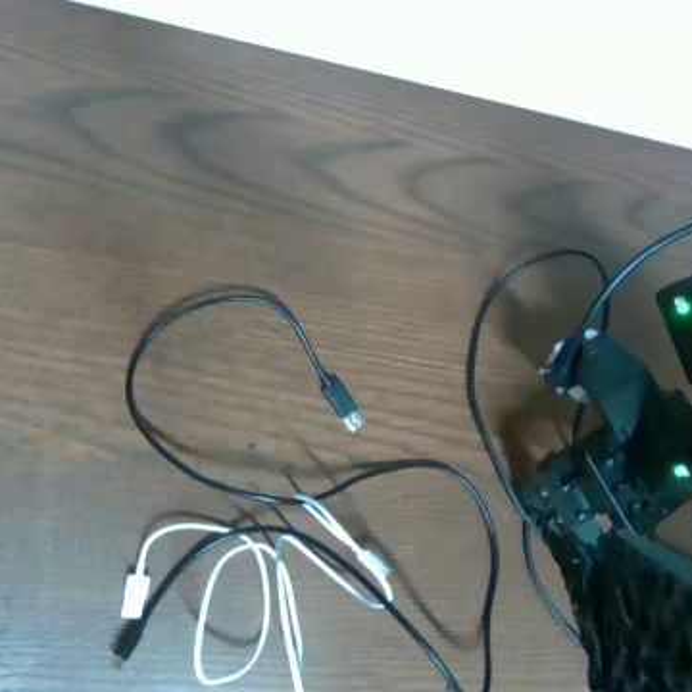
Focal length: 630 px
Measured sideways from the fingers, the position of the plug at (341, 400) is 1.8 inches to the right.
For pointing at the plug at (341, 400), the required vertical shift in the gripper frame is down.
